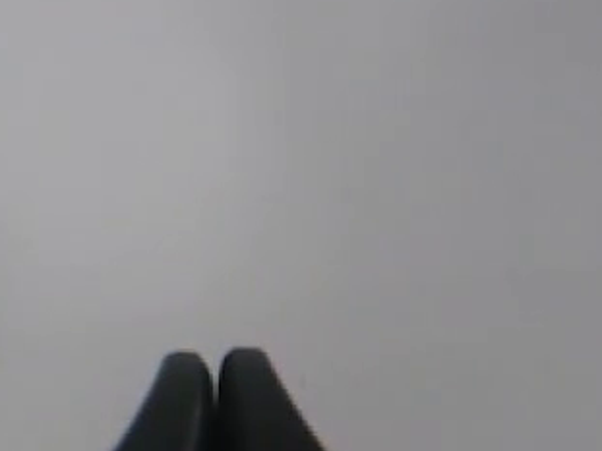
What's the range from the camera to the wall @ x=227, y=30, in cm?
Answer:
55.2 cm.
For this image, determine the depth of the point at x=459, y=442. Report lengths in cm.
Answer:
70.7 cm.
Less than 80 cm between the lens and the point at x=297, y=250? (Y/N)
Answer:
Y.
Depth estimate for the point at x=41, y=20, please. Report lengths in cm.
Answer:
54.1 cm.
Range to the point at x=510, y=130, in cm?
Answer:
60.0 cm.
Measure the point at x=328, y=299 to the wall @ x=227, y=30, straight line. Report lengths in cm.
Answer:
19.8 cm.
